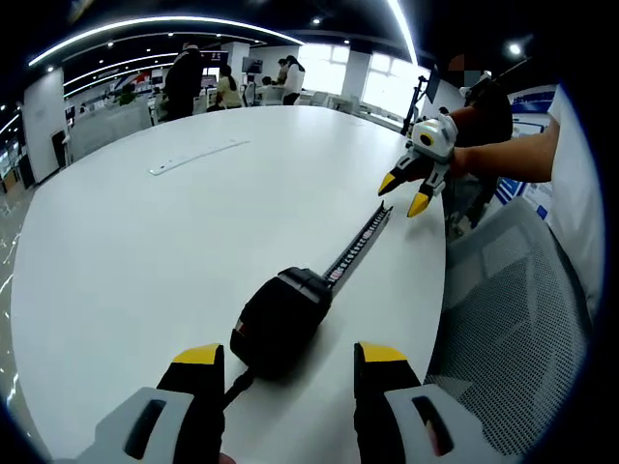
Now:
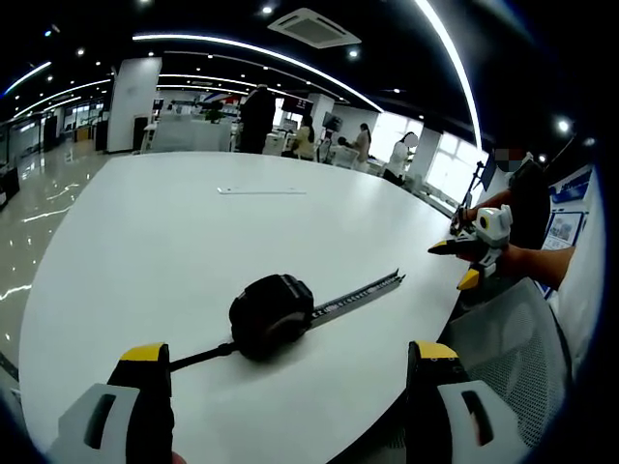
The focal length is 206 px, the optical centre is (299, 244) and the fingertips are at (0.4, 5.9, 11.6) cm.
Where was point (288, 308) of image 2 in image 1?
[307, 315]
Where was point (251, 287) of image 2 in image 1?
[250, 307]
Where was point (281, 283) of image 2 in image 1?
[288, 289]
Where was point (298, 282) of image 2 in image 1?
[306, 276]
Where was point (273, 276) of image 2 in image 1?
[272, 282]
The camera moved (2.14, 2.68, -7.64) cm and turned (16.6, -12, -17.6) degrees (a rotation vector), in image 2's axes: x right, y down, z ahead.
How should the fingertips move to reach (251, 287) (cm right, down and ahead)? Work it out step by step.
Match in image 1: (250, 307)
Lens distortion: small
With the camera's turn undone = (250, 307) rotated by (-16.6, 12, 17.6) degrees = (262, 362)
Disparity in y = 362 - 287 = 75 px
Pixels from centre = 362 - 244 = 118 px
Depth = (focal length · move down - pixels from centre · move ahead) / disparity = (206 · 2.68 - 118 · (-7.64)) / 75 = (552.08 - (-901.52)) / 75 = 1453.6 / 75 = 19.4 cm
Right of the camera ≈ -4.6 cm
Down from the camera ≈ 4.2 cm
From the fingertips = (right, down, depth) - fingertips = (-4.6, 4.2, 19.4) - (0.4, 5.9, 11.6) = (-5.0, -1.7, 7.8) cm
Is that point where the fingertips would close? no
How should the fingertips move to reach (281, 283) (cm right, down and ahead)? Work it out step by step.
Match in image 1: (288, 289)
Lens distortion: small
With the camera's turn undone = (288, 289) rotated by (-16.6, 12, 17.6) degrees = (308, 358)
Disparity in y = 358 - 283 = 75 px
Pixels from centre = 358 - 244 = 114 px
Depth = (focal length · move down - pixels from centre · move ahead) / disparity = (206 · 2.68 - 114 · (-7.64)) / 75 = (552.08 - (-870.96)) / 75 = 1423.04 / 75 = 19.0 cm
Right of the camera = (x - centre x) · depth / focal length = (281 - 299) · 19.0 / 206 = -1.7 cm
Down from the camera = (y - centre y) · depth / focal length = (283 - 244) · 19.0 / 206 = 3.6 cm
From the fingertips = (right, down, depth) - fingertips = (-1.7, 3.6, 19.0) - (0.4, 5.9, 11.6) = (-2.1, -2.3, 7.4) cm
Is that point where the fingertips would close? no
